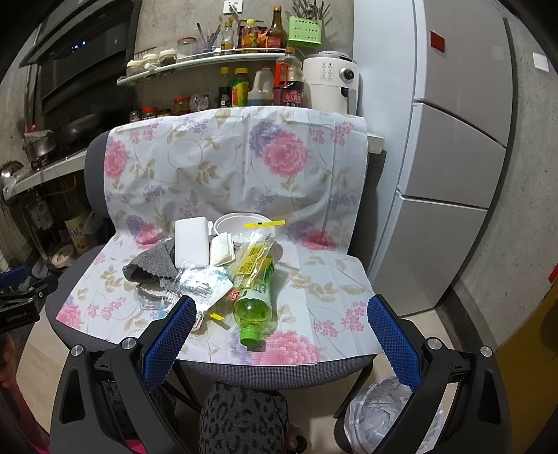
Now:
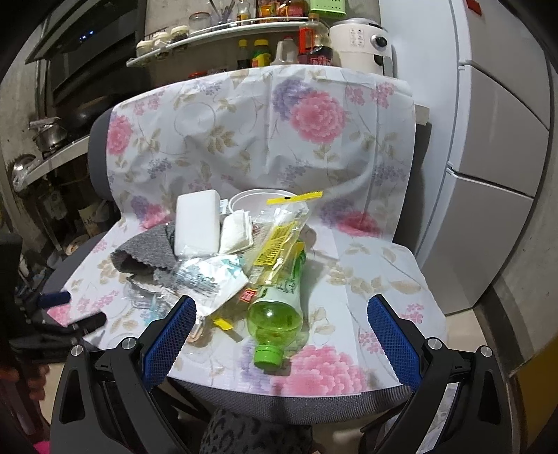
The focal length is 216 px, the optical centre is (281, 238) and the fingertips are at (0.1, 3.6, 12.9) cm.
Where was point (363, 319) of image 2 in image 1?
[317, 313]
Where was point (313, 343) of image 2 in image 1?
[280, 329]
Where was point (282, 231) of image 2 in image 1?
[256, 250]
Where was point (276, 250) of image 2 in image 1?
[252, 263]
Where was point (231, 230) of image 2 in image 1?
[218, 249]
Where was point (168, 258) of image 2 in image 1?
[171, 270]
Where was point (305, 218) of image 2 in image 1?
[273, 239]
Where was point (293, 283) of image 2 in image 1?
[265, 286]
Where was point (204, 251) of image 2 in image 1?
[199, 264]
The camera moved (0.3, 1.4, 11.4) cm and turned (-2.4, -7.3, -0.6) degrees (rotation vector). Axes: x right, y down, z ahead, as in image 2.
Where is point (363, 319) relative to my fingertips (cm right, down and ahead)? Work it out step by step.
In image 1: (317, 313)
Lens distortion: too large to triangulate
Estimated depth ~ 26.6 cm
Right of the camera ~ 11.3 cm
Down from the camera ~ 11.2 cm
From the fingertips = (right, down, depth) - fingertips = (11.3, 11.2, 26.6) - (0.1, 3.6, 12.9) = (11.2, 7.6, 13.7) cm
If I closed now, would that point be between the fingertips? no
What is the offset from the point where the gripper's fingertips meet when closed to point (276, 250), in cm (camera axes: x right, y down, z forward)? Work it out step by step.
In image 1: (252, 263)
Lens distortion: small
Without the rotation = (252, 263) rotated by (2.4, 7.3, 0.6) degrees = (280, 254)
Disparity in x = 280 - 276 = 4 px, too small to triangulate
Estimated depth ~ 26.3 cm
Right of the camera = (x - centre x) * depth / focal length = (276 - 281) * 26.3 / 216 = -0.6 cm
Down from the camera = (y - centre y) * depth / focal length = (250 - 238) * 26.3 / 216 = 1.5 cm
From the fingertips = (right, down, depth) - fingertips = (-0.6, 1.5, 26.3) - (0.1, 3.6, 12.9) = (-0.7, -2.1, 13.4) cm
If I closed now, would that point be between the fingertips? no
